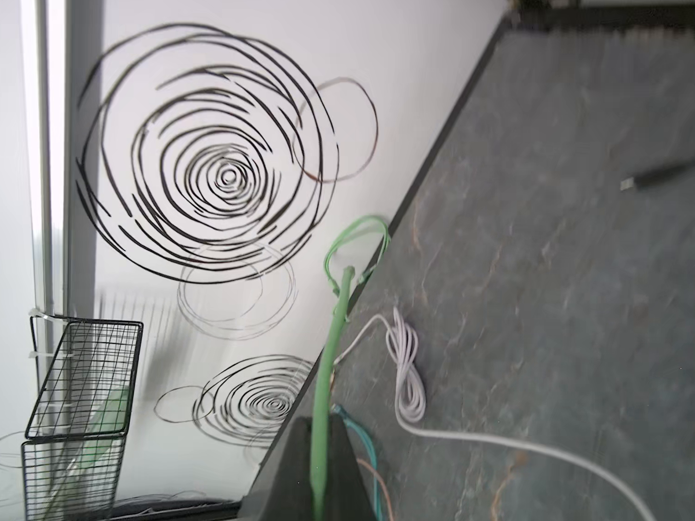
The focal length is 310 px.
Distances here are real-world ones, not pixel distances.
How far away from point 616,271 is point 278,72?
1.153ft

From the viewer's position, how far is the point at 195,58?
30.1 centimetres

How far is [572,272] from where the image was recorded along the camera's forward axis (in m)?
0.265

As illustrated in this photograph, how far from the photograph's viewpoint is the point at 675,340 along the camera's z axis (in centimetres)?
21.3

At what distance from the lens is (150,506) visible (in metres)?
0.779

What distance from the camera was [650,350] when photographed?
8.73 inches

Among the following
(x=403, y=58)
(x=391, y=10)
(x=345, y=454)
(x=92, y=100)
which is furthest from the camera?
(x=403, y=58)

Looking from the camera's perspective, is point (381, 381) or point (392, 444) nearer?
point (392, 444)

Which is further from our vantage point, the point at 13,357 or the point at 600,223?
the point at 13,357

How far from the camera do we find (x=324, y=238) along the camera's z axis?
48.4cm

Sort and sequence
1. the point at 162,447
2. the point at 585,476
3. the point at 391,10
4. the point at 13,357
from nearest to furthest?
the point at 585,476
the point at 391,10
the point at 13,357
the point at 162,447

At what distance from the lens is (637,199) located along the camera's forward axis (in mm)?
239

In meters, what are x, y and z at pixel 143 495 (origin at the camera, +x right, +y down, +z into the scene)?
(-0.532, 0.574, 0.761)

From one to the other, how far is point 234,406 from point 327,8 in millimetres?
689

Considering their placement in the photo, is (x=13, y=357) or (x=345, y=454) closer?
(x=345, y=454)

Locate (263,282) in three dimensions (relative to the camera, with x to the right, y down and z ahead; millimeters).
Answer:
(-141, 33, 498)

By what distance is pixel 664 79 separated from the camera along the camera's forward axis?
0.237m

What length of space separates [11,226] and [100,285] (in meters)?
0.119

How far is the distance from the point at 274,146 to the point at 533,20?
30.5 centimetres

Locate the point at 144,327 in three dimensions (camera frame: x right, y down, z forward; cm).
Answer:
(-33.2, 10.3, 47.2)

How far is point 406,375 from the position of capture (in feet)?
1.264

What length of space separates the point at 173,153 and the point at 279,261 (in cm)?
20.9

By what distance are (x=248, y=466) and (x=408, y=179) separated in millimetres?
798
